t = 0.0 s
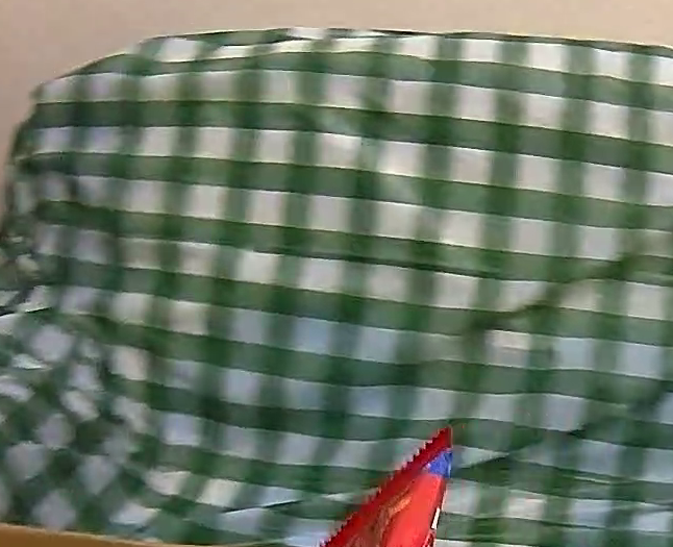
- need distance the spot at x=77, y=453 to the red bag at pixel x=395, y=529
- about 58.5 cm
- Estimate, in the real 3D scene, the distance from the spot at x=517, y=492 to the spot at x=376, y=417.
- about 14.5 cm
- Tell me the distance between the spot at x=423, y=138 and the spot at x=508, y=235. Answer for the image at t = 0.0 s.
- about 11.8 cm
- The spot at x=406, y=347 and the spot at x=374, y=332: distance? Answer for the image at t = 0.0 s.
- about 3.2 cm
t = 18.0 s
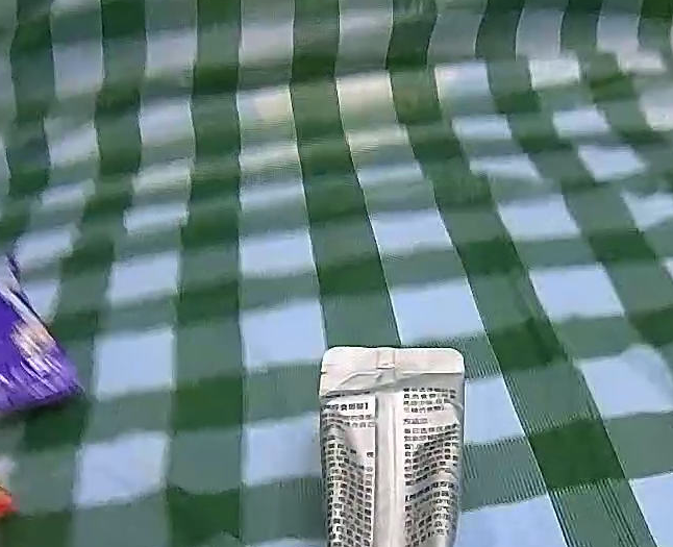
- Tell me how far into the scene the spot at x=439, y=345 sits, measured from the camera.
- about 28.6 cm
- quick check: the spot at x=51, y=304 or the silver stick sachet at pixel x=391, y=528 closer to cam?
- the silver stick sachet at pixel x=391, y=528
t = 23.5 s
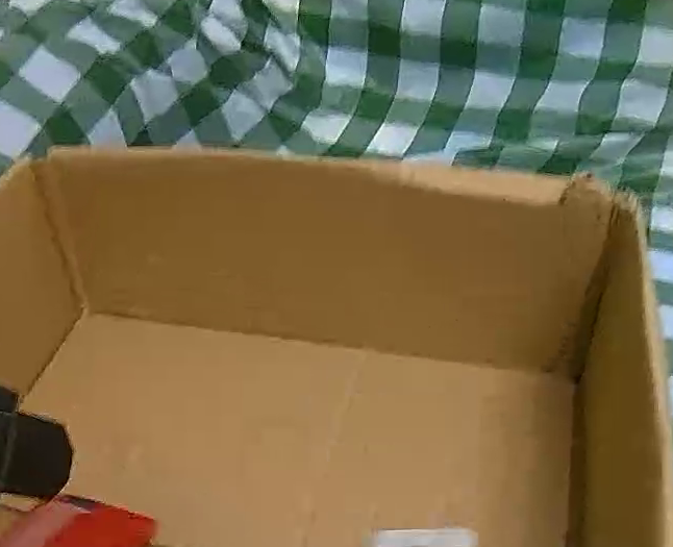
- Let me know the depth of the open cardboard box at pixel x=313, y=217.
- about 35.1 cm
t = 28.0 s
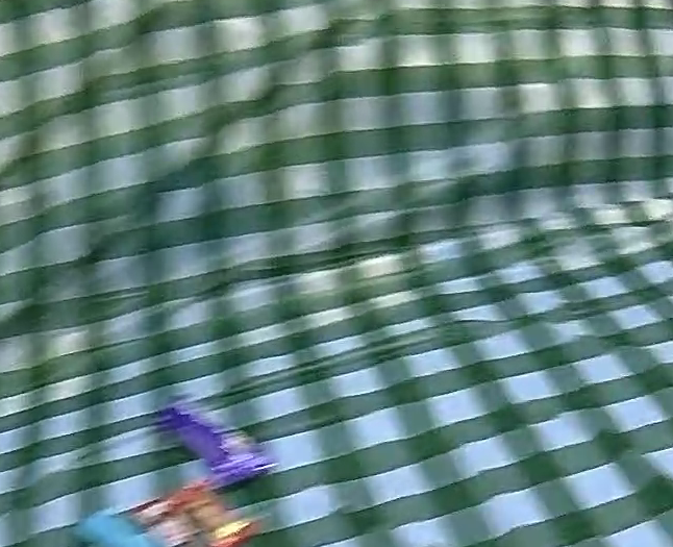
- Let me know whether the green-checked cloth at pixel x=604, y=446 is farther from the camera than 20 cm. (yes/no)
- yes
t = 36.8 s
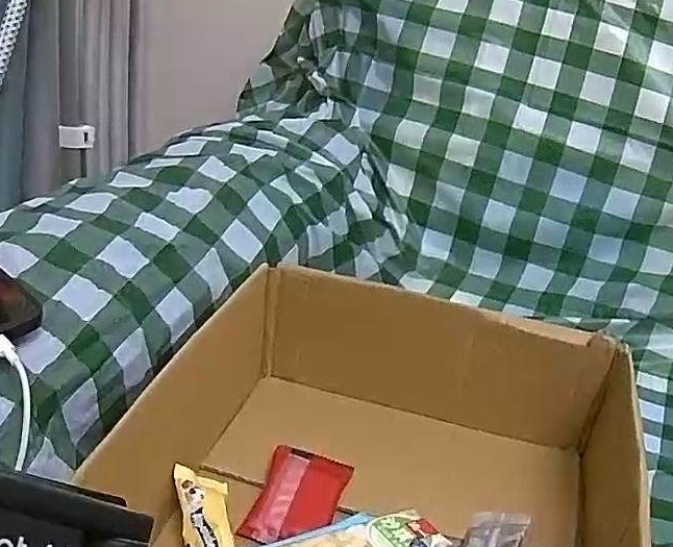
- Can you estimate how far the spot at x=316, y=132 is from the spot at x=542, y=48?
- about 26.4 cm
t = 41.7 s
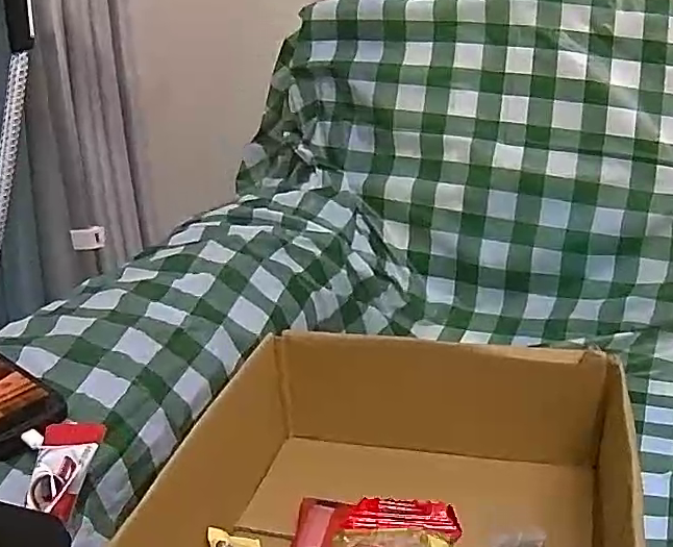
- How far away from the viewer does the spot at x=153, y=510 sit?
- about 44.0 cm
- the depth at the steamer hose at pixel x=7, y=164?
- about 91.7 cm
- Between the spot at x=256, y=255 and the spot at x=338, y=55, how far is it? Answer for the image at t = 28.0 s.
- about 20.5 cm
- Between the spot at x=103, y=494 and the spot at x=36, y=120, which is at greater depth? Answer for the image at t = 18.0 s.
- the spot at x=36, y=120
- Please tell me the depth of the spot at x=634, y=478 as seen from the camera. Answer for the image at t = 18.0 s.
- about 21.8 cm
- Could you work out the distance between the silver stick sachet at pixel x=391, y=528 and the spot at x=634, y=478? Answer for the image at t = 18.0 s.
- about 11.3 cm
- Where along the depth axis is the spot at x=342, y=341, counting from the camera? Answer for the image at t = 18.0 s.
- about 29.5 cm
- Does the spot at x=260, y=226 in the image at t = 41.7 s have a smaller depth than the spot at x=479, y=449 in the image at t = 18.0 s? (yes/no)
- no
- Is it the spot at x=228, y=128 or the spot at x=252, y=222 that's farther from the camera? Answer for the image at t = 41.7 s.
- the spot at x=228, y=128
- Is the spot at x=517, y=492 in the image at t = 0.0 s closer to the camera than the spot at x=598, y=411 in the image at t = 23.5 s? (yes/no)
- no
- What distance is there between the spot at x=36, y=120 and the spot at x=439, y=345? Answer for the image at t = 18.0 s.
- about 32.1 cm
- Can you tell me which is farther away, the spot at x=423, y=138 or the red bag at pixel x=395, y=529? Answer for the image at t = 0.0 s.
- the spot at x=423, y=138
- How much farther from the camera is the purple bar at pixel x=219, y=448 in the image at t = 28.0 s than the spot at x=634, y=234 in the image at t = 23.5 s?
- 24.5 cm
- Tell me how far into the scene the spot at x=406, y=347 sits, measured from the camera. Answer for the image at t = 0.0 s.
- about 69.6 cm
